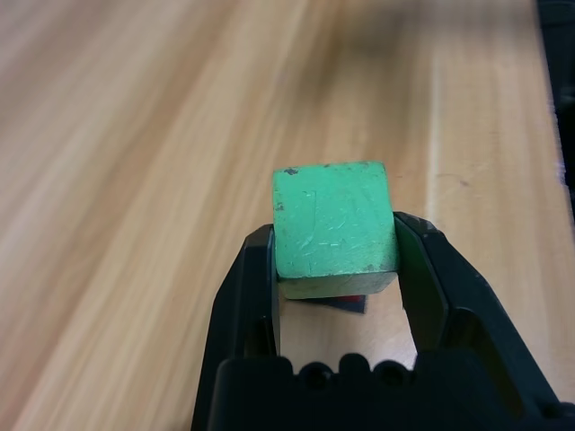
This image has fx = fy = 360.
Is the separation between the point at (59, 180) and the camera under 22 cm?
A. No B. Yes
A
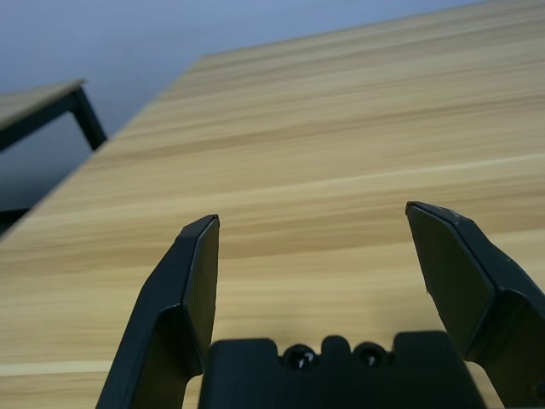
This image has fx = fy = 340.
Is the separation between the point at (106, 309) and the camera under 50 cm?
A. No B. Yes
B
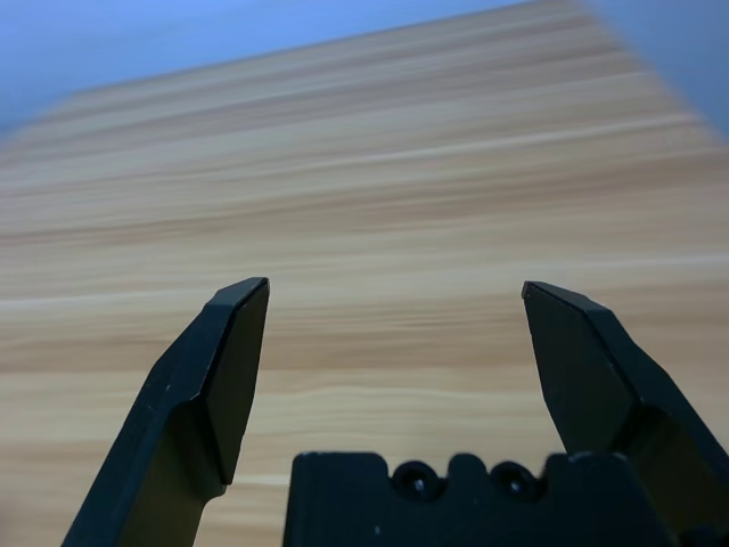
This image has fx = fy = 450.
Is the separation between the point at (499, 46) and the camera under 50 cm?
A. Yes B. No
B
